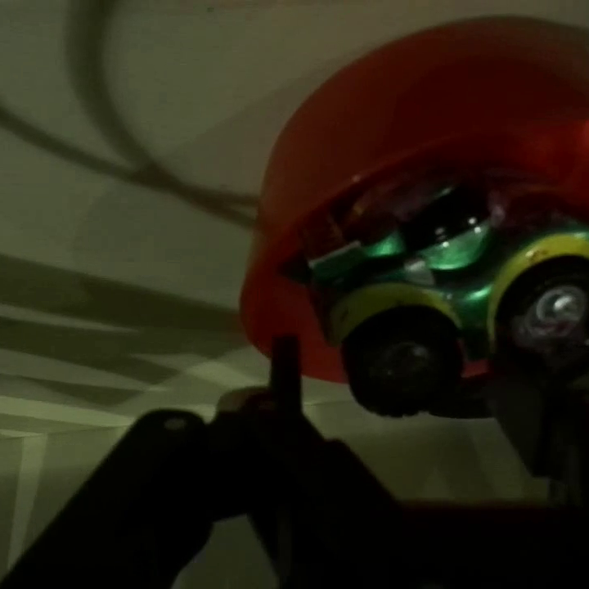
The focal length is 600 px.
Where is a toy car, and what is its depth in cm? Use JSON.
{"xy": [457, 271], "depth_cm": 14.6}
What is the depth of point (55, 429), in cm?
32.4
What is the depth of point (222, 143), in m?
0.163
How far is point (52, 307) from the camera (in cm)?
22.3
